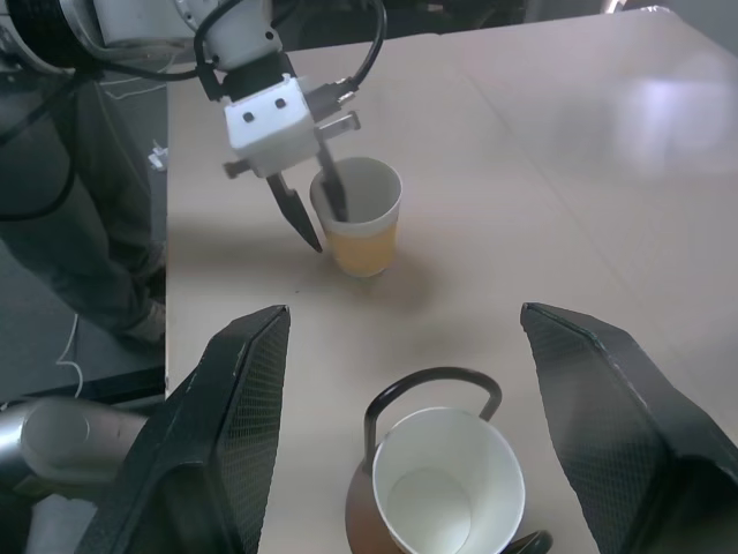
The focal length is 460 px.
Looking at this photo, is the spot at (408, 434) farther from the camera than the spot at (555, 261)? Format: JSON
Answer: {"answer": false}
Looking at this photo, is the spot at (219, 89) farther from the camera than the spot at (96, 178)? Format: JSON
Answer: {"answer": false}
Looking at this photo, is the spot at (249, 19) farther from the camera than the spot at (343, 191)? Format: JSON
Answer: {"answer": false}
Where along the depth axis is the spot at (238, 107), counting from the camera? (in millimeters) Format: JSON
Answer: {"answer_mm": 264}
